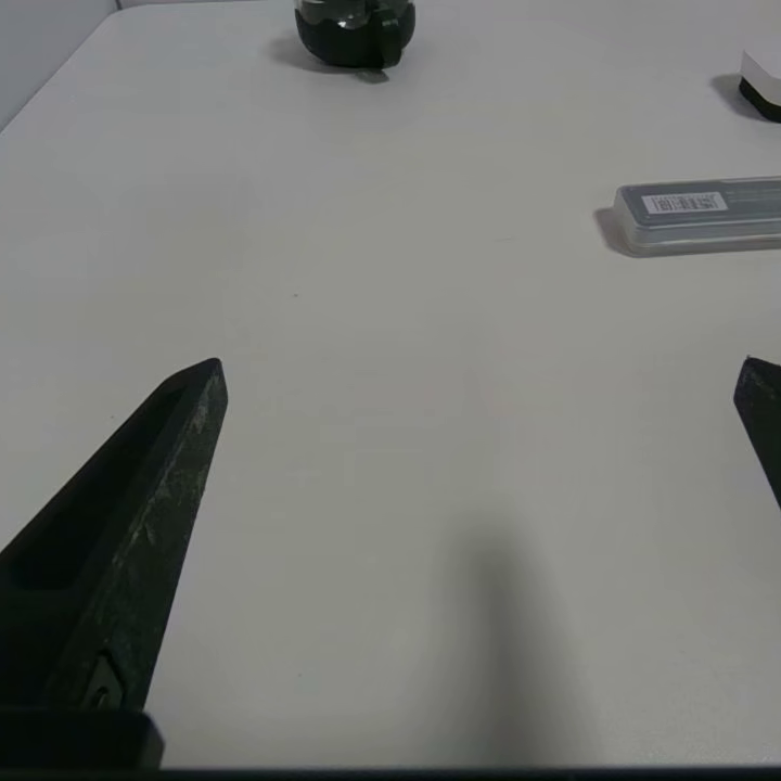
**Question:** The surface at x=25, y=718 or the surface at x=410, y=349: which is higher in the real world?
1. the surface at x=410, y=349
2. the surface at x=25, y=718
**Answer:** 2

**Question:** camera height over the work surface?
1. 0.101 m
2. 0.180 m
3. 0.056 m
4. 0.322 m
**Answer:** 2

